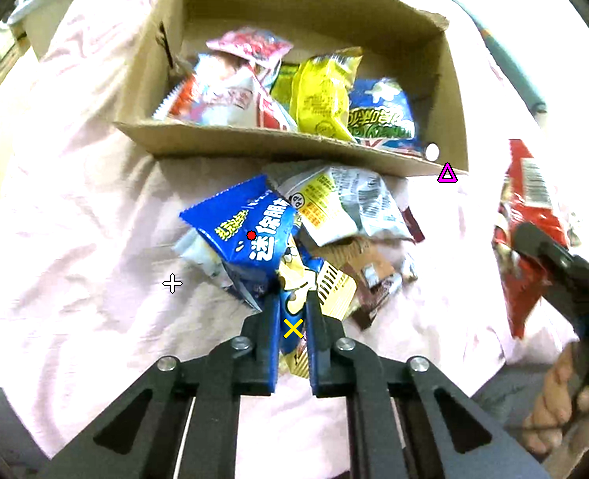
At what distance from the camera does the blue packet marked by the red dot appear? 118 mm
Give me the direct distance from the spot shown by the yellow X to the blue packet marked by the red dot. 50 mm
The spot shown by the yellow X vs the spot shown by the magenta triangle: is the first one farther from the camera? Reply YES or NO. NO
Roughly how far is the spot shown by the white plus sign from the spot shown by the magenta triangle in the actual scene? 249 mm
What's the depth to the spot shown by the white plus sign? 157 mm
